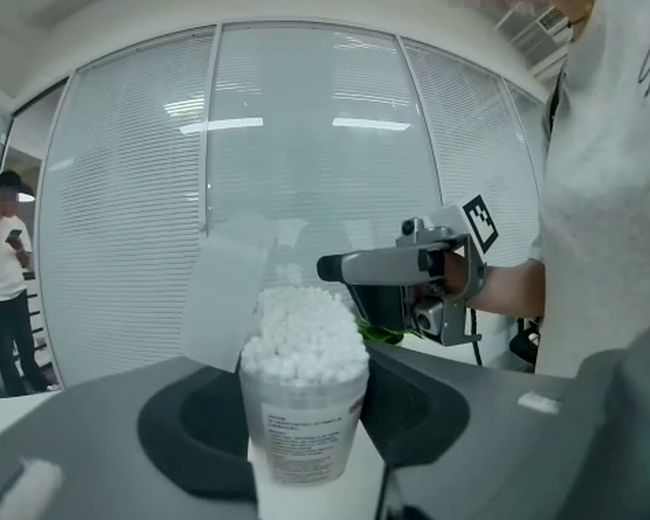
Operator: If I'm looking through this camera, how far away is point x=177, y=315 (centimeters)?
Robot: 70.4 centimeters
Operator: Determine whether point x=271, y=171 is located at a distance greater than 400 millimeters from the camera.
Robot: Yes
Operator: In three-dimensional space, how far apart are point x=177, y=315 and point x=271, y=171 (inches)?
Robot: 27.7 inches
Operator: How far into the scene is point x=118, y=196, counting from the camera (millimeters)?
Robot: 624 millimeters
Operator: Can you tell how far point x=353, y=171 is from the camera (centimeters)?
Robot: 84.6 centimeters
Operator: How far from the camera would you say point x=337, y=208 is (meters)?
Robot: 0.839 meters
